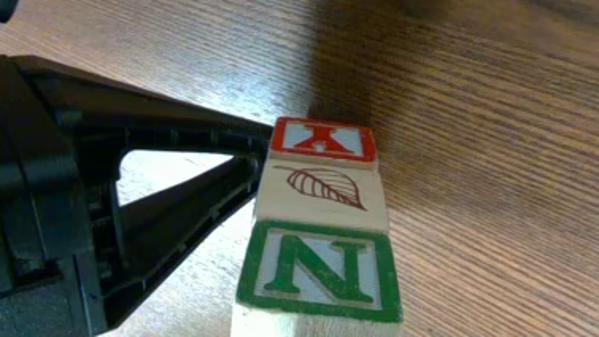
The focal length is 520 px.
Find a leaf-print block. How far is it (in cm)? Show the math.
Location: (312, 193)
Edges: (259, 188), (384, 200)
Size in pixels = sqrt((384 - 259)**2 + (200 - 188)**2) = 126 px
Physical size ~ 3.0 cm
Distance = focal length * physical size / size in pixels = 520 * 3.0 / 126 = 12.4 cm
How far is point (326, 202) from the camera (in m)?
0.12
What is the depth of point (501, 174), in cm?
14.4
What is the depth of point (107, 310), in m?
0.14
